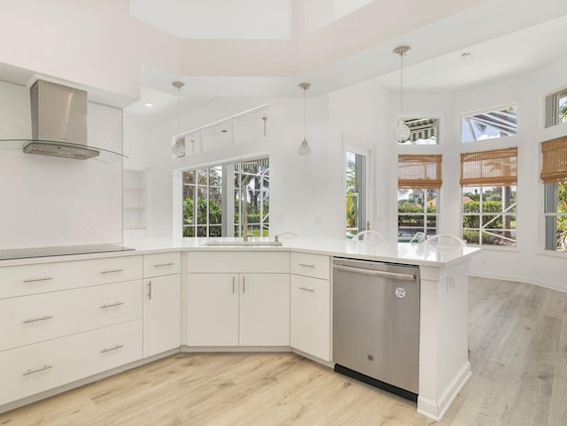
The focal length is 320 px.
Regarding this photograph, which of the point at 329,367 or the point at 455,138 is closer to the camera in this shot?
the point at 329,367

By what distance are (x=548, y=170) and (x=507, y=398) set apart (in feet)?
15.1

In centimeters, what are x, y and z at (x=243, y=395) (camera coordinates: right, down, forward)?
(-26, 116, 203)

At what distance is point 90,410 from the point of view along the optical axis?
6.17 ft

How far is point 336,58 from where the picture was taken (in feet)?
8.58

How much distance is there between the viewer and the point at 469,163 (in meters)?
6.11

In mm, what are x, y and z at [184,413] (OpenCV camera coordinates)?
(-573, 1162, 1853)

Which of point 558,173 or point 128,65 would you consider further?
point 558,173

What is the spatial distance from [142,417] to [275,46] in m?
2.93

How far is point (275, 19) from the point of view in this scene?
295 centimetres

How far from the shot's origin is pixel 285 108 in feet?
15.3

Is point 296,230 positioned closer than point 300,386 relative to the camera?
No

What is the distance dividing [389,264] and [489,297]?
347 centimetres

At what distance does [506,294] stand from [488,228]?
5.63ft

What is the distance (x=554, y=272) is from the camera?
5053 millimetres

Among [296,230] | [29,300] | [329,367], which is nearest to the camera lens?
[29,300]

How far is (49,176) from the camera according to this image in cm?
242

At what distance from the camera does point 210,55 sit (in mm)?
2834

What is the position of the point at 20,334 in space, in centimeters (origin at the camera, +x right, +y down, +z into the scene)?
(-152, 70, 185)

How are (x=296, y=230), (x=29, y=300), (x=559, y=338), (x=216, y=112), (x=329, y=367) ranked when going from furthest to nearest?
1. (x=216, y=112)
2. (x=296, y=230)
3. (x=559, y=338)
4. (x=329, y=367)
5. (x=29, y=300)

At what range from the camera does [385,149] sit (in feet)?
19.4

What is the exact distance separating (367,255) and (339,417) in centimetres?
95

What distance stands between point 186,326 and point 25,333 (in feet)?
3.45
